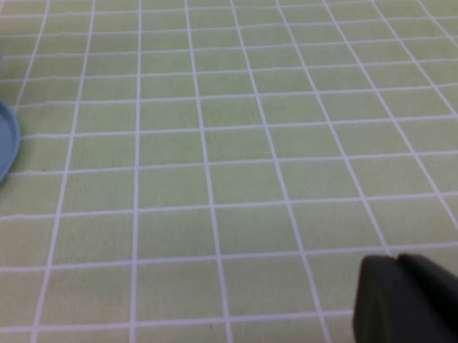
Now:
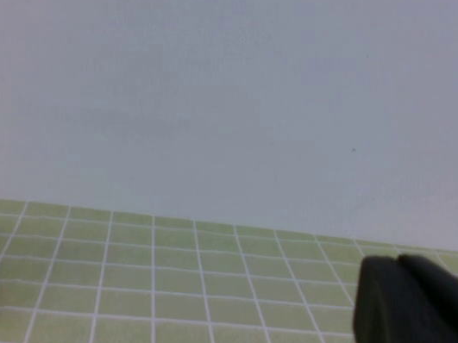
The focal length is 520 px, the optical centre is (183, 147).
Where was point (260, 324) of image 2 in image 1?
[310, 90]
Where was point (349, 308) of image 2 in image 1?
[408, 62]
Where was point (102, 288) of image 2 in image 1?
[141, 75]
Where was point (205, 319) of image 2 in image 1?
[252, 91]
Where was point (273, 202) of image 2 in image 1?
out of view
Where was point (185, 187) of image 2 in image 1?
out of view
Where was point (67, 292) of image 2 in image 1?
[106, 83]
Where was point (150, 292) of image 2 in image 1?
[191, 74]
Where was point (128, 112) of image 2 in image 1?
out of view
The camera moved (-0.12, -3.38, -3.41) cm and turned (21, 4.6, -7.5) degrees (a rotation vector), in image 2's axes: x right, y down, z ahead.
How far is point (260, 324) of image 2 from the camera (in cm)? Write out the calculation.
Match in image 1: (310, 90)
Lens distortion: small
Without the rotation = (310, 90) rotated by (-21, -4.6, 7.5) degrees = (263, 298)
Disparity in y = 298 − 324 = -26 px
Pixels from centre = 298 − 147 = 151 px
Depth = (focal length × move down − pixels from centre × move ahead) ÷ disparity = (520 × (-3.38) − 151 × (-3.41)) ÷ (-26) = (-1757.6 − (-514.91)) ÷ (-26) = -1242.69 ÷ (-26) = 47.8 cm
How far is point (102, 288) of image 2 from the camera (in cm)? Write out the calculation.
Match in image 1: (141, 75)
Lens distortion: small
Without the rotation = (141, 75) rotated by (-21, -4.6, 7.5) degrees = (95, 260)
Disparity in y = 260 − 288 = -28 px
Pixels from centre = 260 − 147 = 113 px
Depth = (focal length × move down − pixels from centre × move ahead) ÷ disparity = (520 × (-3.38) − 113 × (-3.41)) ÷ (-28) = (-1757.6 − (-385.33)) ÷ (-28) = -1372.27 ÷ (-28) = 49.0 cm
